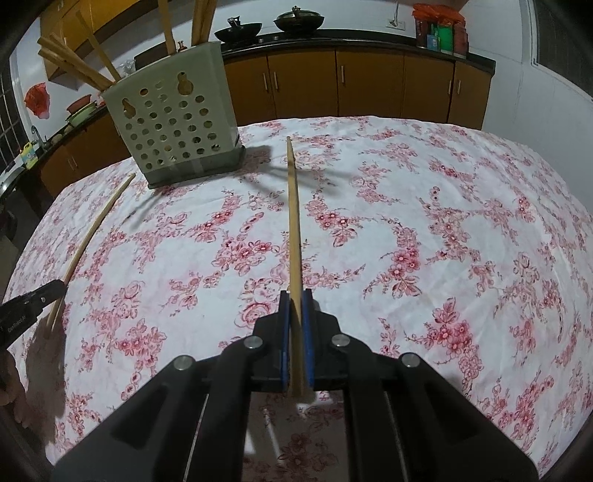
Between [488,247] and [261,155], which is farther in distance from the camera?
[261,155]

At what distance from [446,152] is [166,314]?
0.351 m

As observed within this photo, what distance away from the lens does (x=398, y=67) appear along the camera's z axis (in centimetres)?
93.2

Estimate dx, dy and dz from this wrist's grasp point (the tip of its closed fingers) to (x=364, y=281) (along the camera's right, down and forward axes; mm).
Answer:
(42, -12, 6)

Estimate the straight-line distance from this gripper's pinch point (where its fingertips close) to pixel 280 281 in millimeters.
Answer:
20

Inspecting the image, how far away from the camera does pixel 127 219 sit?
20.7 centimetres

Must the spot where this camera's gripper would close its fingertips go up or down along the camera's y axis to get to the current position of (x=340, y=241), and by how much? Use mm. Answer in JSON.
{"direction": "up", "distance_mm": 37}

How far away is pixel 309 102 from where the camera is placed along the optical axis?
115.8 cm

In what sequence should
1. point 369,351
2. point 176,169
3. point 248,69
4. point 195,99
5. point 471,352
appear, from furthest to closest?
1. point 248,69
2. point 176,169
3. point 195,99
4. point 471,352
5. point 369,351

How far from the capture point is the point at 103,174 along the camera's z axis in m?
0.320

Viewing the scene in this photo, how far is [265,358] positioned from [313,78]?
1.365 metres

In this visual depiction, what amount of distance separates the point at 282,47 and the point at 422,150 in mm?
1151

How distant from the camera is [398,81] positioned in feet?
3.289

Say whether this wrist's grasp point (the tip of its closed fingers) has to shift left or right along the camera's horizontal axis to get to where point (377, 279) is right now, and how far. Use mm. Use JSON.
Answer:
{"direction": "right", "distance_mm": 51}

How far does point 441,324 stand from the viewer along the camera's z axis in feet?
0.355

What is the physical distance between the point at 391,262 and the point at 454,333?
0.211 ft

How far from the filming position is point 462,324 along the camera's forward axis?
104 millimetres

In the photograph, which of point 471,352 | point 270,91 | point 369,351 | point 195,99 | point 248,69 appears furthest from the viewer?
point 270,91

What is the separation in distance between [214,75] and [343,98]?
1.249 metres

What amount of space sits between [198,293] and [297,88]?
1314mm

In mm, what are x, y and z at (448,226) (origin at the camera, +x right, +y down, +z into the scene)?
(125, -12, 155)

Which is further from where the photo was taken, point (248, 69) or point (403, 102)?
point (403, 102)

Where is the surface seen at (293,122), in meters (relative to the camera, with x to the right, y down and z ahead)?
(-0.002, -0.179, 0.309)

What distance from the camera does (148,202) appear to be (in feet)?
0.720

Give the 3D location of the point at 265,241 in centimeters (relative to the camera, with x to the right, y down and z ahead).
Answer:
(-2.1, 0.0, 16.4)

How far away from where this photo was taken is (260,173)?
0.737 ft

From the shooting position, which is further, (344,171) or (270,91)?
(270,91)
